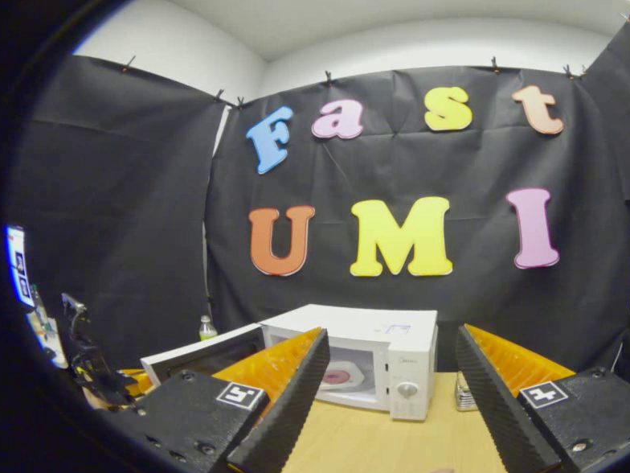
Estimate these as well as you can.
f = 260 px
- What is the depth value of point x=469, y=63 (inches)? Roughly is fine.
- About 31 in from the camera.
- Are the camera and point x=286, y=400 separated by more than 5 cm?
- yes
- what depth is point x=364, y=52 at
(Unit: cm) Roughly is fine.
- The depth is 134 cm.
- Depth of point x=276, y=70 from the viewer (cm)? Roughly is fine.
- Its depth is about 176 cm.
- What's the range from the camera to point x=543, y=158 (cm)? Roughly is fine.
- I'd say 58 cm.
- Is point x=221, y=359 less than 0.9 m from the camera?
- yes
